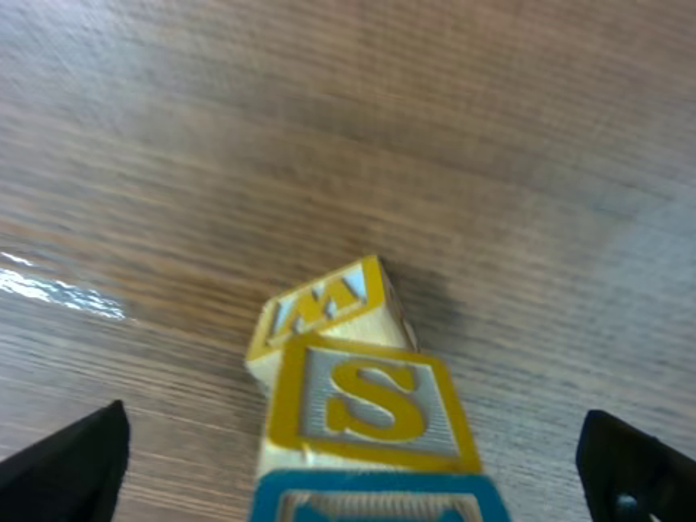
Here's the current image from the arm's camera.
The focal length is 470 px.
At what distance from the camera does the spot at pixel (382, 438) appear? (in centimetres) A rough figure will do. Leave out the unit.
7
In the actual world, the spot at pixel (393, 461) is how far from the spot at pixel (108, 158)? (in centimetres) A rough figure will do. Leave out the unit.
9
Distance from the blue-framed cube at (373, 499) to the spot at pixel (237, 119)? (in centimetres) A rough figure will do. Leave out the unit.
8
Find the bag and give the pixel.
not visible
